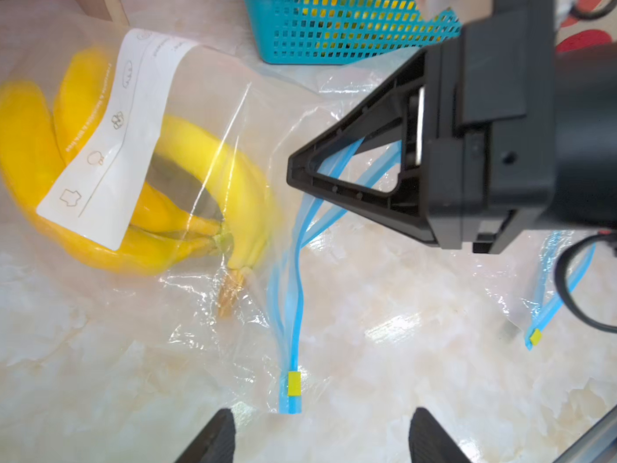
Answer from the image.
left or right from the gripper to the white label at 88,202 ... left
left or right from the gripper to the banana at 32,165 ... left
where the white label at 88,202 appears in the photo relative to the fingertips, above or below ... above
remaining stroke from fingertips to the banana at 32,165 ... 12.4 centimeters
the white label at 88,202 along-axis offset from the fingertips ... 10.2 centimeters
